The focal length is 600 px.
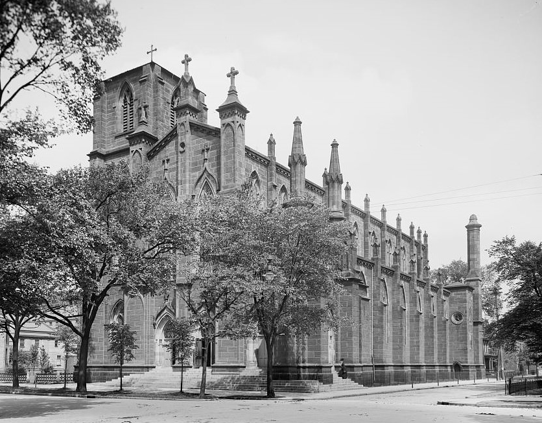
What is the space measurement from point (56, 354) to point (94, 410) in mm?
51778

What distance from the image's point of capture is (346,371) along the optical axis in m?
40.3

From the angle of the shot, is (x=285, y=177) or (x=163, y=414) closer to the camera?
(x=163, y=414)

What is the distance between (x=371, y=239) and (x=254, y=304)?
1387 inches

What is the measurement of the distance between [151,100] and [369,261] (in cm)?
2241

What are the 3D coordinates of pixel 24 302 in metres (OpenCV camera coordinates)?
(-8.67, 3.21, 20.83)

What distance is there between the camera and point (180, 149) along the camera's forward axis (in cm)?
4264

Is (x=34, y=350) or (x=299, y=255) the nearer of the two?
(x=299, y=255)

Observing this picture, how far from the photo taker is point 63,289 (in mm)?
20010

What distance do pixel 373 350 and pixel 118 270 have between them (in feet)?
94.8

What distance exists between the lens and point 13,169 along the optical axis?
16879 millimetres

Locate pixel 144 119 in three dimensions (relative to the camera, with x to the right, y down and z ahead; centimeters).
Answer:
(-973, -708, 4582)

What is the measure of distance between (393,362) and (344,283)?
1571cm

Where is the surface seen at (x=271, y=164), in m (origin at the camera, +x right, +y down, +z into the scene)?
(0.07, -3.44, 43.64)

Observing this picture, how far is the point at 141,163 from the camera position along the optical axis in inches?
1764

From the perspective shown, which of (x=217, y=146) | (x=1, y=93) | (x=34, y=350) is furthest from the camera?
(x=34, y=350)

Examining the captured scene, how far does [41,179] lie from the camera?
17.8 metres

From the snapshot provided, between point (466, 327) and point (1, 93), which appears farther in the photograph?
point (466, 327)

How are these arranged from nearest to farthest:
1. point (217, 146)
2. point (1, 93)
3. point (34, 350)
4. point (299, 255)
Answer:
point (1, 93) < point (299, 255) < point (217, 146) < point (34, 350)

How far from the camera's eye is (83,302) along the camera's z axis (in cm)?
3053

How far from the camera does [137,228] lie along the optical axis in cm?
2839

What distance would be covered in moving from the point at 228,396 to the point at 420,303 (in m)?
34.2

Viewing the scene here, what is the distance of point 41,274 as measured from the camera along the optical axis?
18.5m
